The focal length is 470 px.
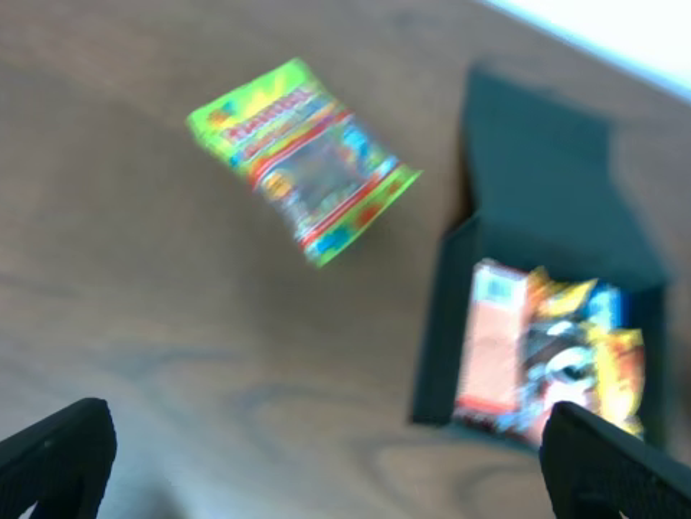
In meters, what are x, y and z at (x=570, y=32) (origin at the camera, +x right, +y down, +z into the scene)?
(0.295, -0.298, 0.623)

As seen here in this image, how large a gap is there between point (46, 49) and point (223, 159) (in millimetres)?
198

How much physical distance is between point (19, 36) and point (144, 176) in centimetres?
18.5

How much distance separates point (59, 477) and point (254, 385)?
0.321 meters

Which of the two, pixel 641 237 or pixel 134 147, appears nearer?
pixel 134 147

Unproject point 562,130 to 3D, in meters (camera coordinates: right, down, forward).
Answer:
(0.257, -0.153, 0.566)

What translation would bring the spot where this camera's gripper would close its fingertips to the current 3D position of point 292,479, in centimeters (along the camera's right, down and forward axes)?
(-3.8, 14.4, 28.0)

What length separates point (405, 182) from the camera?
471mm

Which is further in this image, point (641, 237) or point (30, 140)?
point (641, 237)

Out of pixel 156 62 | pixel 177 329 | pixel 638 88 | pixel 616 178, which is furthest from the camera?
pixel 638 88

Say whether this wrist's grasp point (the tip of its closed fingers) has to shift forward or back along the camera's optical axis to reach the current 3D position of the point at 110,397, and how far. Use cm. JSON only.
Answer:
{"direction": "forward", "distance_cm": 26.2}

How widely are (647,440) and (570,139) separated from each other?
33.8 centimetres

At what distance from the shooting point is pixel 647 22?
0.584 meters

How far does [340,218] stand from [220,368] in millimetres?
169

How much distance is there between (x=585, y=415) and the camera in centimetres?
8.5

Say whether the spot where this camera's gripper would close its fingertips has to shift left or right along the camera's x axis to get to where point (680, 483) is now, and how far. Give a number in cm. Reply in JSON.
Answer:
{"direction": "right", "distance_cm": 4.9}

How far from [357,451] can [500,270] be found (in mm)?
203

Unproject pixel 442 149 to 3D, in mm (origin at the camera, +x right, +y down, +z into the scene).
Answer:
(105, -119, 513)

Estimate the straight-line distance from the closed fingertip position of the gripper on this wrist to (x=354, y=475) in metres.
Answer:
0.329

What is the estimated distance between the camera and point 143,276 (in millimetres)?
391

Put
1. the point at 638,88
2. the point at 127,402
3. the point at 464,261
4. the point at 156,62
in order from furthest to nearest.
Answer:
the point at 638,88 → the point at 156,62 → the point at 464,261 → the point at 127,402

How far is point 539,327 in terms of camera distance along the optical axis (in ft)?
1.353

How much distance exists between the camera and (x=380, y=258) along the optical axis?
455mm

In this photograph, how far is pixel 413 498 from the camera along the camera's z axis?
15.62 inches

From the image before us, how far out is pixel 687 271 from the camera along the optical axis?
552 mm

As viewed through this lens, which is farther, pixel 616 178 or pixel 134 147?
pixel 616 178

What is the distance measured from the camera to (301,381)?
400mm
